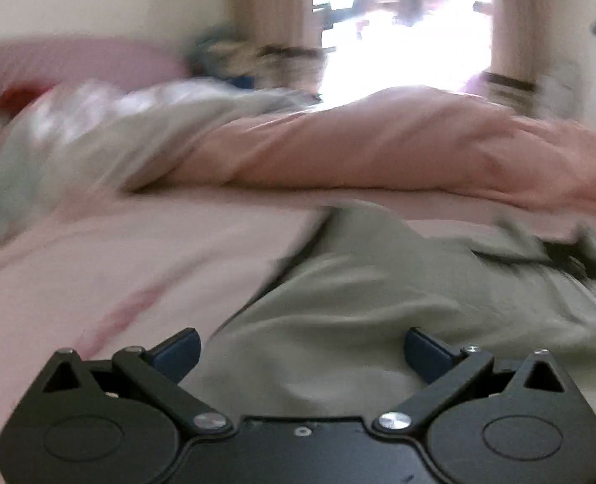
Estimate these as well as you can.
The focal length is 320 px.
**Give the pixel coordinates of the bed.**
column 85, row 274

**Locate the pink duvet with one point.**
column 402, row 147

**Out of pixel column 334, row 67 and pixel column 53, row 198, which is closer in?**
pixel column 53, row 198

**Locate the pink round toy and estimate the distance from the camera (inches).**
I don't see any pink round toy in this image.

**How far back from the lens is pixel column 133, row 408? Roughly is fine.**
2 inches

